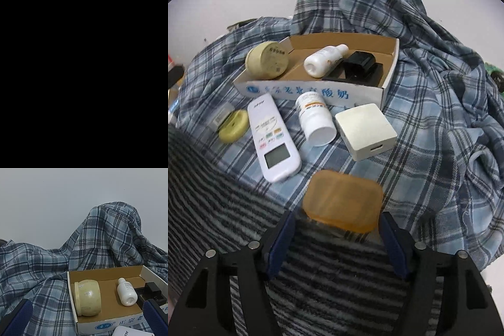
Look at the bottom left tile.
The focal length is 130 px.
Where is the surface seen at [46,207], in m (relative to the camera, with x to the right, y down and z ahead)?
(-0.139, -0.170, 0.467)

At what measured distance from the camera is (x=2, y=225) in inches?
18.08

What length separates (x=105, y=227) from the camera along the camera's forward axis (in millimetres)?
365

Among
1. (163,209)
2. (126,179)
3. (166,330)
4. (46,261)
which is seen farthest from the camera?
(163,209)

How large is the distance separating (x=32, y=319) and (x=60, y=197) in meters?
0.410

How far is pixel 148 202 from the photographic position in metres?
0.504

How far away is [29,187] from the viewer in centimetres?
43.4

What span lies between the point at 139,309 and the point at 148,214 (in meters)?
0.419

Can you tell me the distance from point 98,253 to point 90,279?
7.6cm

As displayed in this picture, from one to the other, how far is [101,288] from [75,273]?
8.4 centimetres

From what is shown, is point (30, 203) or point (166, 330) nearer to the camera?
point (166, 330)

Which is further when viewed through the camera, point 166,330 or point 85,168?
point 85,168

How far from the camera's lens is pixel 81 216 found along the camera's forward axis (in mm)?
494

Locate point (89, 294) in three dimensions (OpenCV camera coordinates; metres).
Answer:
(0.009, 0.074, 0.229)

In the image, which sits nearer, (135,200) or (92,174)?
(92,174)

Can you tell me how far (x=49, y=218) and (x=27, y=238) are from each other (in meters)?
0.120

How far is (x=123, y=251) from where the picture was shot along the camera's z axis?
392mm

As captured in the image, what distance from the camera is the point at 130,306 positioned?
0.280 m

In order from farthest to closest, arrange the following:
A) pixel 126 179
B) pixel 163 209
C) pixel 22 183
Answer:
pixel 163 209 > pixel 126 179 > pixel 22 183

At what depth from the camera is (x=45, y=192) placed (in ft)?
1.474

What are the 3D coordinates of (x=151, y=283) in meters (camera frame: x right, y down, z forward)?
(0.168, 0.077, 0.295)

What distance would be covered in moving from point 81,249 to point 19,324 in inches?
11.46

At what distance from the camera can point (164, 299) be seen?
0.264 meters
